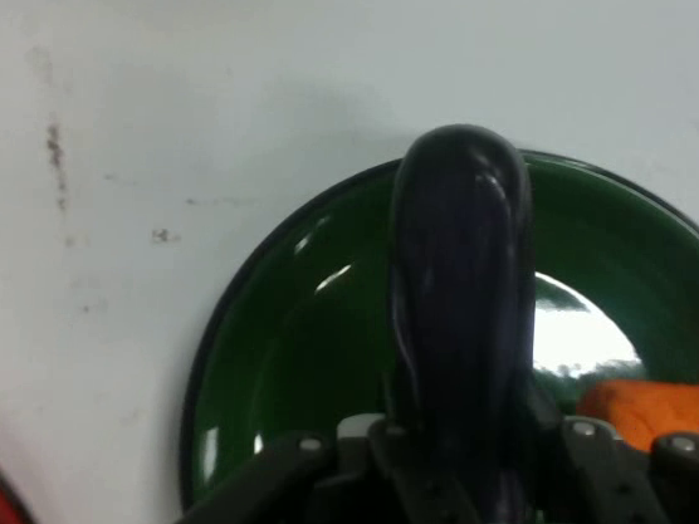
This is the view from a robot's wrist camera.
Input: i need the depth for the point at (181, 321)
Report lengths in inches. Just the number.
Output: 11.7
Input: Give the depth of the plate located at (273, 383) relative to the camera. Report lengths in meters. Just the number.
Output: 0.285
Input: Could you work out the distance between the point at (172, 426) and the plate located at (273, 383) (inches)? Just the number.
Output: 1.7
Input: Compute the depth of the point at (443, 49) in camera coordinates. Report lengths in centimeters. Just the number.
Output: 32.2
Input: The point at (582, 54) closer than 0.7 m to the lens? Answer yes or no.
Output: Yes
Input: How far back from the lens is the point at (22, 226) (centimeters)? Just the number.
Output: 30.1
